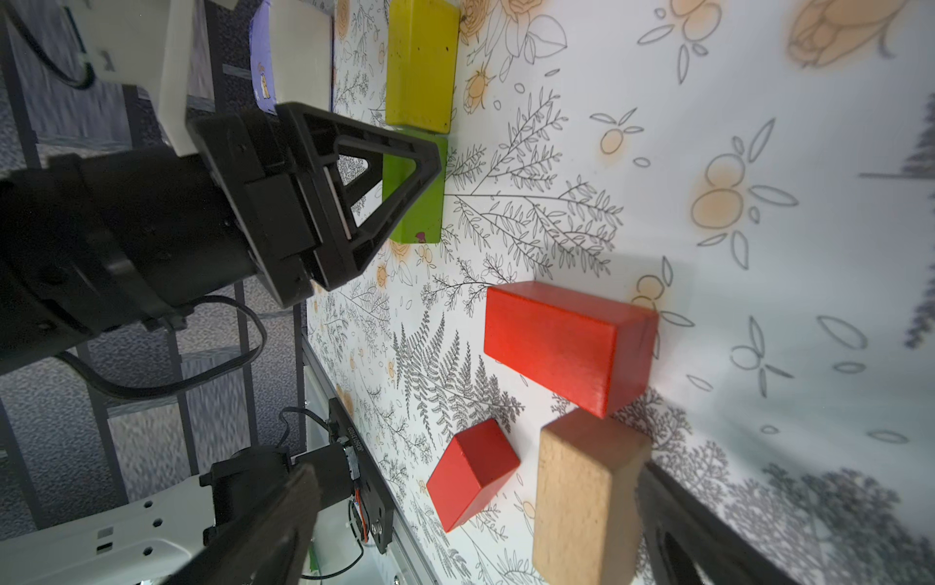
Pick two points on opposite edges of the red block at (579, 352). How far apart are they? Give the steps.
Real size: about 6.2 cm
Edge pixels: (485, 329), (649, 369)
Size in the image = sqrt((649 - 485)^2 + (369 - 329)^2) = 169 px
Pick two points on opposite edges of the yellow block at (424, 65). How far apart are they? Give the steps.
Real size: about 3.8 cm
Edge pixels: (387, 64), (454, 67)
Size in the image = sqrt((454 - 387)^2 + (67 - 64)^2) = 67 px
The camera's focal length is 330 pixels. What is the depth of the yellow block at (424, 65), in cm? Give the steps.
Depth = focal length * real size / size in the image = 330 * 3.8 / 67 = 18.7 cm
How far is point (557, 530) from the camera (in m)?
0.122
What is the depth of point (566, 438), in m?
0.117
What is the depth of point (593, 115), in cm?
12.6
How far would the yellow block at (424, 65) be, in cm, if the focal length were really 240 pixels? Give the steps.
Depth = focal length * real size / size in the image = 240 * 3.8 / 67 = 13.6 cm
